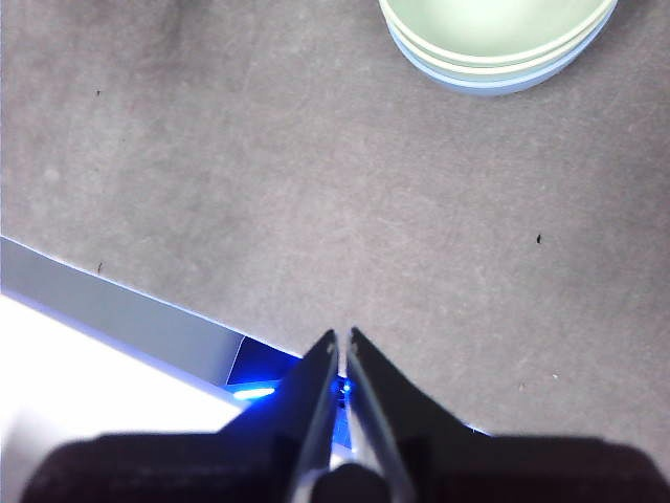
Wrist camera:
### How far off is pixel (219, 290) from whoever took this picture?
About 367 mm from the camera.

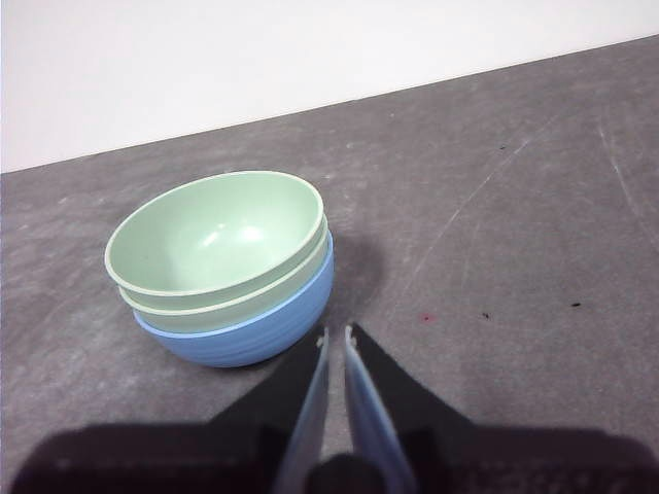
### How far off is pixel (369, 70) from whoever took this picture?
About 728 mm from the camera.

